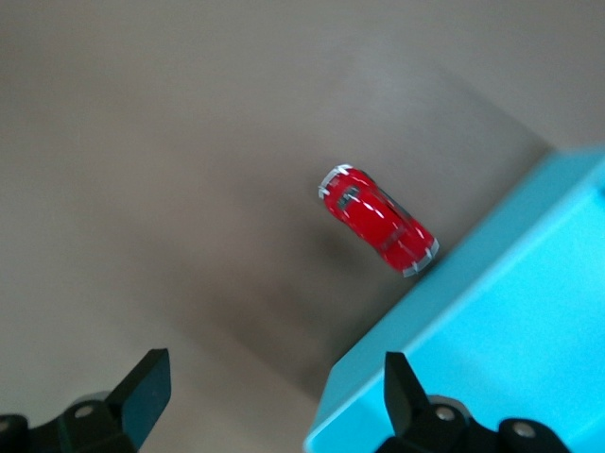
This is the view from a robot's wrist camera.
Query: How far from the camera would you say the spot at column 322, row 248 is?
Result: 35.7 cm
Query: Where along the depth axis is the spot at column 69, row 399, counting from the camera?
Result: 45.3 cm
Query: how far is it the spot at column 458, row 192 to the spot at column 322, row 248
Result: 13.4 cm
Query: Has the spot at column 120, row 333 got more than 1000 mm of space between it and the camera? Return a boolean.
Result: false
